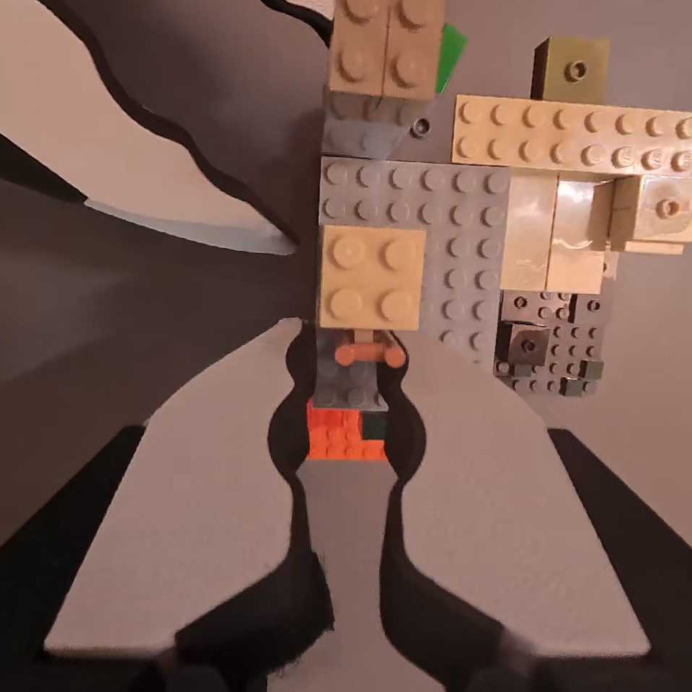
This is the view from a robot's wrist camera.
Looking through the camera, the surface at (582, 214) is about 0.164 m away.
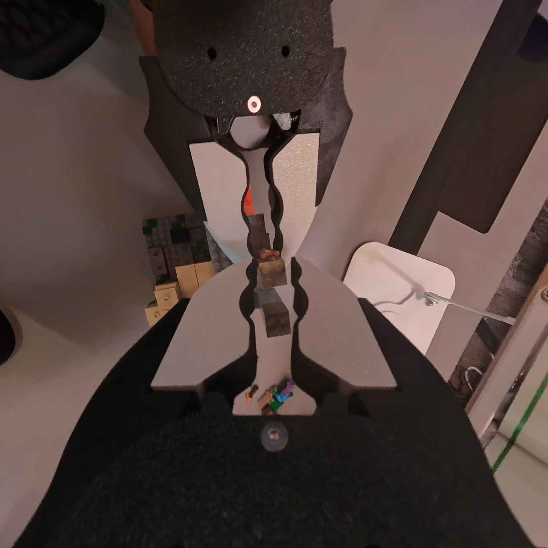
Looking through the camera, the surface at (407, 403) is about 0.059 m away.
